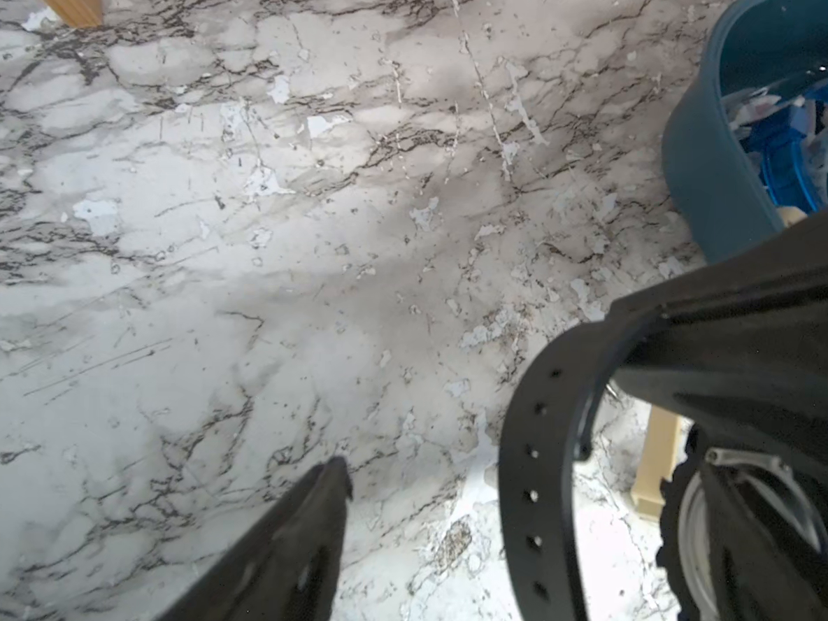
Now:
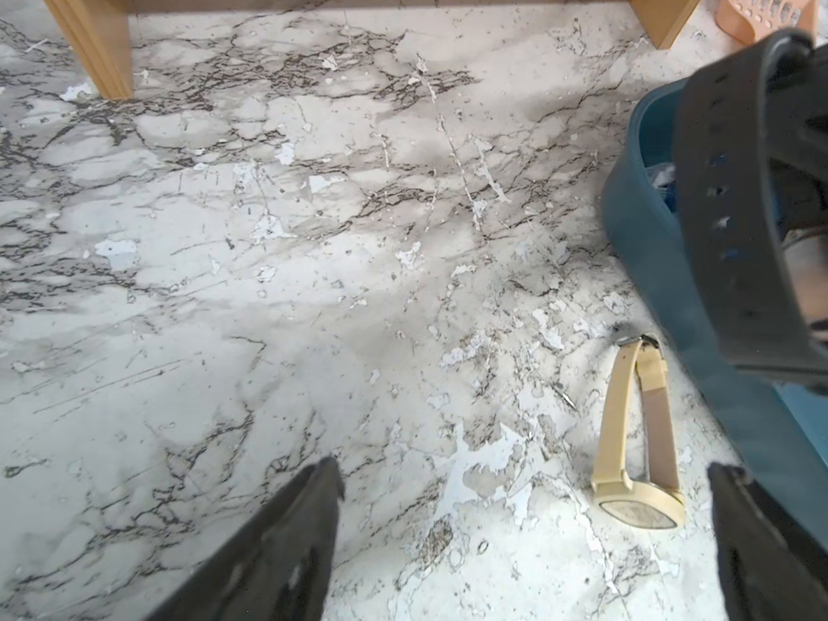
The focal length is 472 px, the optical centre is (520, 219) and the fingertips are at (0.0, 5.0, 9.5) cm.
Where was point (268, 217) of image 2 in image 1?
[261, 169]
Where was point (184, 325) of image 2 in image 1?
[173, 299]
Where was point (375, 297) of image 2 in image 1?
[385, 265]
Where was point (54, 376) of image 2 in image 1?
[40, 356]
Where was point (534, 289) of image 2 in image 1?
[574, 254]
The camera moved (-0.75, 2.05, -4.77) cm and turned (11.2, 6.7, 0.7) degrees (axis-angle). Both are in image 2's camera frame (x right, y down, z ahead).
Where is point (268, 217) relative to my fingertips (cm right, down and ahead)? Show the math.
Match in image 1: (261, 169)
Lens distortion: small
With the camera's turn undone = (261, 169) rotated by (-11.2, -6.7, -0.7) degrees = (184, 265)
Parallax in x = 184 - 268 = -84 px
Pixels from centre = 184 - 520 = -336 px
Depth = (focal length × move right - pixels from centre × move ahead) / parallax = (472 × (-0.75) - (-336) × (-4.77)) / (-84) = (-354 - 1602.72) / (-84) = -1956.72 / (-84) = 23.3 cm
Right of the camera = (x - centre x) × depth / focal length = (268 - 520) × 23.3 / 472 = -12.4 cm
Down from the camera = (y - centre y) × depth / focal length = (217 - 219) × 23.3 / 472 = -0.1 cm
Offset = (right, down, depth) - fingertips = (-12.4, -0.1, 23.3) - (0.0, 5.0, 9.5) = (-12.4, -5.1, 13.8) cm
Between the fingers? no
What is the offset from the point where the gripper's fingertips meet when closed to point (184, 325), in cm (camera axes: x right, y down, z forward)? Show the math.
Match in image 1: (173, 299)
Lens distortion: small
With the camera's turn undone = (173, 299) rotated by (-11.2, -6.7, -0.7) degrees = (56, 418)
Parallax in x = 56 - 184 = -128 px
Pixels from centre = 56 - 520 = -464 px
Depth = (focal length × move right - pixels from centre × move ahead) / parallax = (472 × (-0.75) - (-464) × (-4.77)) / (-128) = (-354 - 2213.28) / (-128) = -2567.28 / (-128) = 20.1 cm
Right of the camera ≈ -14.4 cm
Down from the camera ≈ 4.2 cm
Offset = (right, down, depth) - fingertips = (-14.4, 4.2, 20.1) - (0.0, 5.0, 9.5) = (-14.4, -0.8, 10.6) cm
Between the fingers? no
